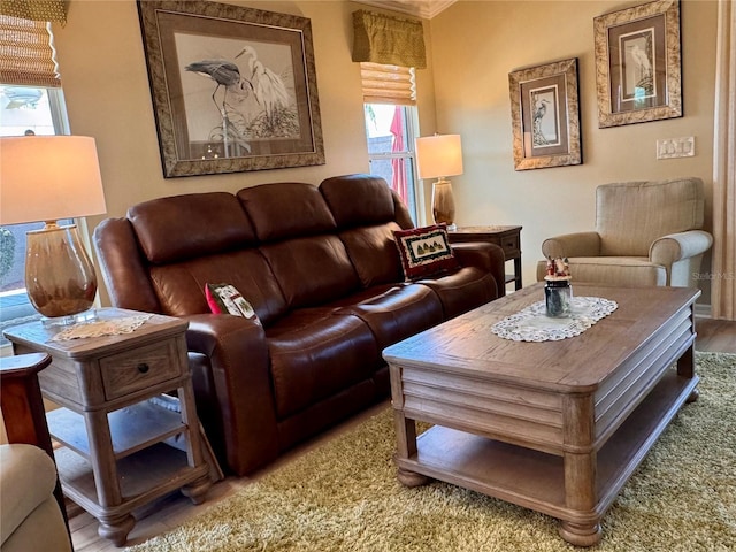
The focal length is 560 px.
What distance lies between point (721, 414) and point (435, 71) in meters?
3.49

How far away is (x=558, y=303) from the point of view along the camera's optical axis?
2.08 meters

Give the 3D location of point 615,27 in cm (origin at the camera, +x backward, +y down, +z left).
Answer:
(-370, -165, -164)

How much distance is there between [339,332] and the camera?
2.41 m

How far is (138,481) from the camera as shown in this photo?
6.40ft

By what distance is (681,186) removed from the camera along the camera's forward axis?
3.45m

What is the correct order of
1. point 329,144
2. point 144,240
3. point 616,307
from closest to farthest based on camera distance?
1. point 616,307
2. point 144,240
3. point 329,144

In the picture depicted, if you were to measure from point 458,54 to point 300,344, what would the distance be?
10.7 feet

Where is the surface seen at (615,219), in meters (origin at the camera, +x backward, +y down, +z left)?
(-3.69, -0.38, -1.64)

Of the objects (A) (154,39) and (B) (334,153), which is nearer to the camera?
(A) (154,39)

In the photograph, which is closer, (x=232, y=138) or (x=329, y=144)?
(x=232, y=138)

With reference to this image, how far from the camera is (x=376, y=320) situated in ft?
8.41

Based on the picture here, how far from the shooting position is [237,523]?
182 cm

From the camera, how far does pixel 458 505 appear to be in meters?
1.80

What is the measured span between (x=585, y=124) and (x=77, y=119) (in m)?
3.23

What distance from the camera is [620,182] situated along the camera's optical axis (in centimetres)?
387

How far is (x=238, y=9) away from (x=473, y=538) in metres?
3.07

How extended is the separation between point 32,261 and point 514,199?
3473 mm

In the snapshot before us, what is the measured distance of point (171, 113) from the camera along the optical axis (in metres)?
3.02

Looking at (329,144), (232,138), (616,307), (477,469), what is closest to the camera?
(477,469)

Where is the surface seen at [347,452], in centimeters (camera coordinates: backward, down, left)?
(-222, 70, 8)

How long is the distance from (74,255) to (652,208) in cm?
327

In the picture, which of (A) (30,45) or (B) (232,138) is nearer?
(A) (30,45)
